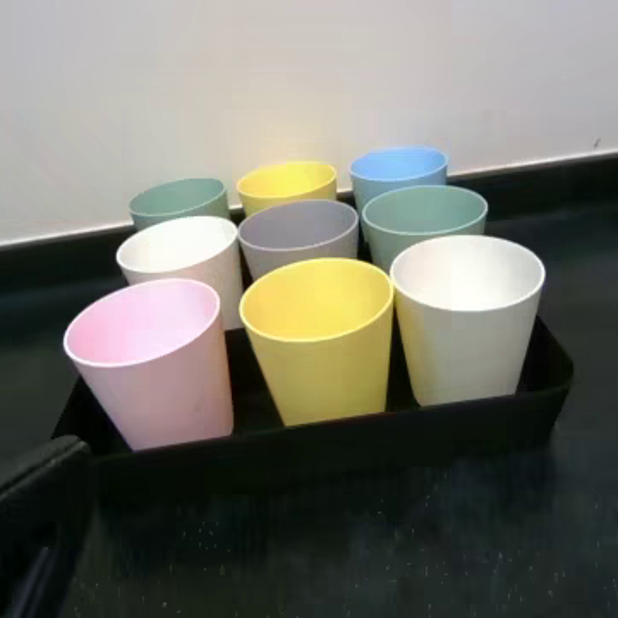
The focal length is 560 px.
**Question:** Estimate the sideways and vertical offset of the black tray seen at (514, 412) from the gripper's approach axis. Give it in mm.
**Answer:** Right: 77 millimeters, down: 85 millimeters.

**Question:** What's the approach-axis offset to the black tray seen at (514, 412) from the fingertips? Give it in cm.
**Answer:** 14.6 centimeters.

